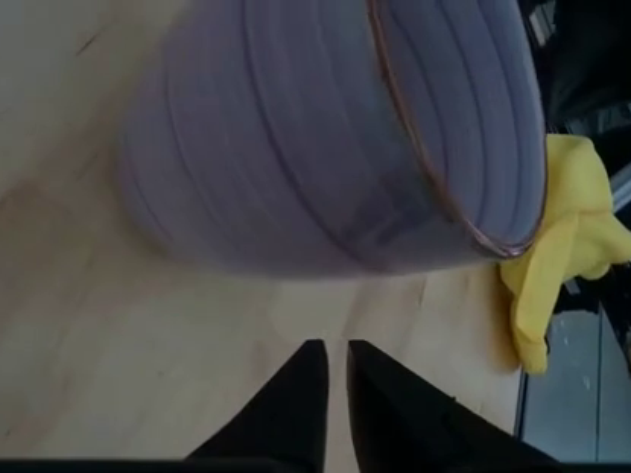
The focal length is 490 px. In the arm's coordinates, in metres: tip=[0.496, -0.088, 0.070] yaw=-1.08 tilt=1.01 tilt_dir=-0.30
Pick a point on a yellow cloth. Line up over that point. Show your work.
Yellow cloth: at (584, 242)
Going straight down, the gripper lands at: (161, 382)
Gap right in the image ≈ 0.306 m
Gap up in the image ≈ 0.116 m
Image right, in the arm's axes = (cos(yaw), sin(yaw)) = (cos(-1.08), sin(-1.08)) = (0.471, -0.882)
Image up, in the arm's axes = (-sin(yaw), cos(yaw)) = (0.882, 0.471)
Move = gap right · image right + gap up · image up = 0.306 · (0.471, -0.882) + 0.116 · (0.882, 0.471) = (0.246, -0.215) m
Goal = tip + move = (0.496, -0.088) + (0.246, -0.215) = (0.742, -0.303) m
Length of the move = √(0.246² + (-0.215)²) = 0.327 m
Already lined up (within 0.02 m)? 0.327 ≥ 0.02, so no
